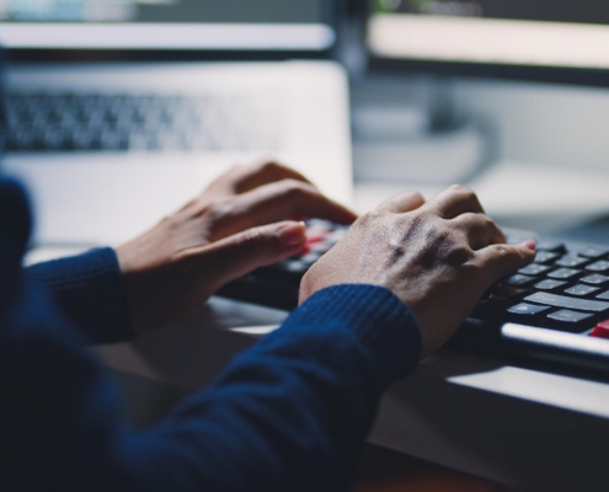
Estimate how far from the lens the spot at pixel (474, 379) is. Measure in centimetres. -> about 73.9 cm
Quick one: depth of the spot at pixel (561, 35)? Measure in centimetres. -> about 105.2 cm
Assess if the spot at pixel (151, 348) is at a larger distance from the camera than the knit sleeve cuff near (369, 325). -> yes
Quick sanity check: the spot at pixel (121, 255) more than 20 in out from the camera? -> yes
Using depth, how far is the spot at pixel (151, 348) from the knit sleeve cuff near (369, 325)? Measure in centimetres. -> about 24.1 cm
